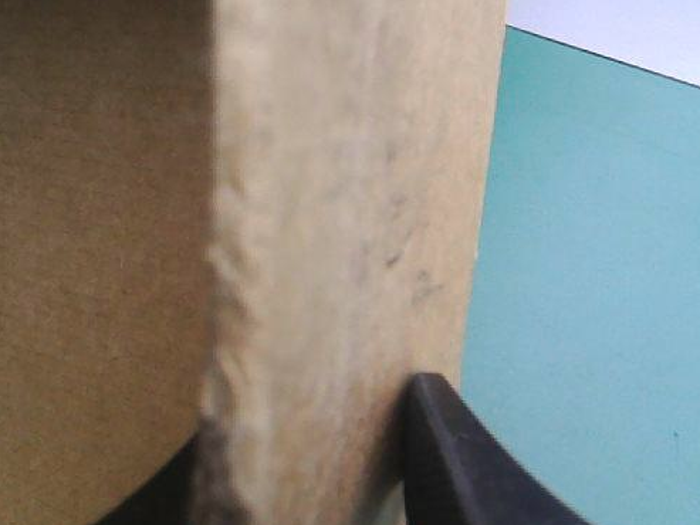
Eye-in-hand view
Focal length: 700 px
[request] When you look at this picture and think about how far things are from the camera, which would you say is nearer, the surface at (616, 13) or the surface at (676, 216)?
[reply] the surface at (676, 216)
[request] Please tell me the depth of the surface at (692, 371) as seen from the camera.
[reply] about 0.378 m
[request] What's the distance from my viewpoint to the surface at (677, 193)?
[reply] about 0.421 m
